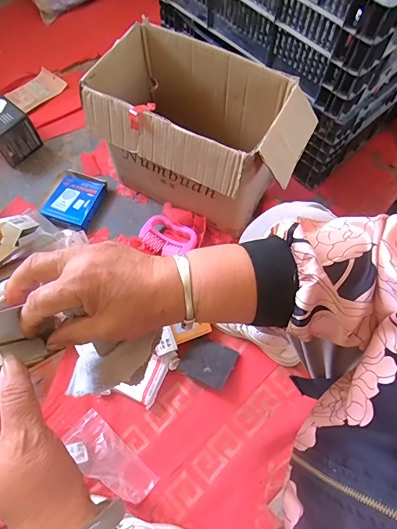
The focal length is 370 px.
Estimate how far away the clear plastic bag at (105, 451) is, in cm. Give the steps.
Edges: (75, 426), (143, 500)
True size ≈ 18.4 cm
Size in pixels = √((143 − 75)² + (500 − 426)²) = 100 px
Distance = focal length × true size ÷ size in pixels = 370 × 18.4 ÷ 100 = 68.1 cm
